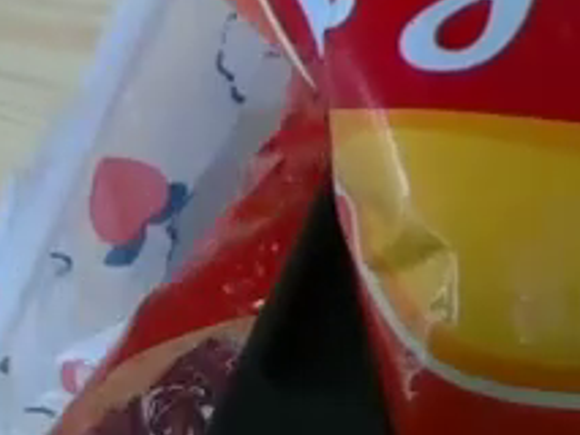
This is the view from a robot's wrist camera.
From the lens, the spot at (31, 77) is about 35.8 centimeters away.
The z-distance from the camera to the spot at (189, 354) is 12.2 centimeters.
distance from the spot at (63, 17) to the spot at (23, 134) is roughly 5.4 centimeters
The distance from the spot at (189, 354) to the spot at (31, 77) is 26.0 centimeters.
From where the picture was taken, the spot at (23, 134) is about 34.5 centimeters away.
